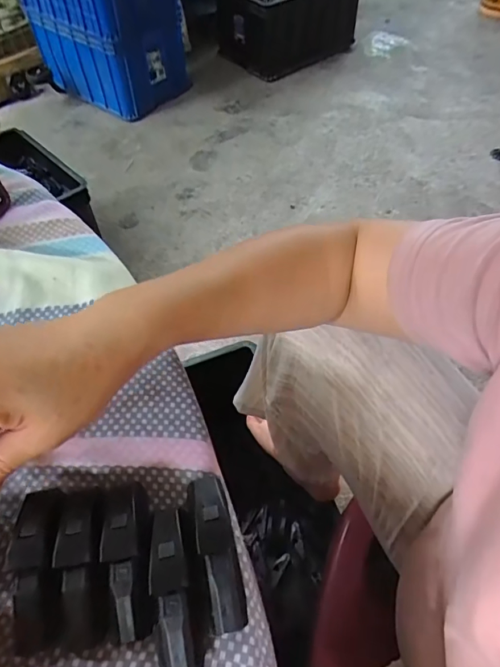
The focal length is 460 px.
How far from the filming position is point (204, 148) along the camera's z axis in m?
1.872

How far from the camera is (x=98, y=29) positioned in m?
1.933

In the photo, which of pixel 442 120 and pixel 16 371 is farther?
pixel 442 120

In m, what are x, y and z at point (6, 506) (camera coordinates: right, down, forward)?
(-0.134, 0.095, 0.252)

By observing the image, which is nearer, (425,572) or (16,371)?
(16,371)

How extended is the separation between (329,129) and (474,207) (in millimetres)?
788

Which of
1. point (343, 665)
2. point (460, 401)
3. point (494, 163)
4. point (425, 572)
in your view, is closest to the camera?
point (425, 572)

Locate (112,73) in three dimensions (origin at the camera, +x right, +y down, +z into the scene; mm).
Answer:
(-599, -1137, 2018)

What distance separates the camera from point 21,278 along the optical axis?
1.128 ft

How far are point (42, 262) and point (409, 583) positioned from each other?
1.296ft

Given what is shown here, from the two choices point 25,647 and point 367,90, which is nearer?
point 25,647

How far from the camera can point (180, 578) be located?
210 millimetres

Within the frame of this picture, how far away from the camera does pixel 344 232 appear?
0.336m

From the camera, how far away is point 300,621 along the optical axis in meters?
0.785

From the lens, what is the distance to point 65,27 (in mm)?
2032

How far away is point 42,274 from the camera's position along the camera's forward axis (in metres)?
0.347

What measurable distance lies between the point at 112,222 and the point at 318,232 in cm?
146.4

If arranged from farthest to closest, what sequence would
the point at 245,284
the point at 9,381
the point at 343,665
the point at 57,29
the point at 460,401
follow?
1. the point at 57,29
2. the point at 343,665
3. the point at 460,401
4. the point at 245,284
5. the point at 9,381

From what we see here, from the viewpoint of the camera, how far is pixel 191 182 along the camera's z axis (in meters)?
1.776

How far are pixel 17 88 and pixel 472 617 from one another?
9.171ft

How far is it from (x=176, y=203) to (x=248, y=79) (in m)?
0.963

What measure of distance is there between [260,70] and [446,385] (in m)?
2.379

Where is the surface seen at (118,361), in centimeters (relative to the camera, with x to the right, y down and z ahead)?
(-6.7, 1.4, 23.1)
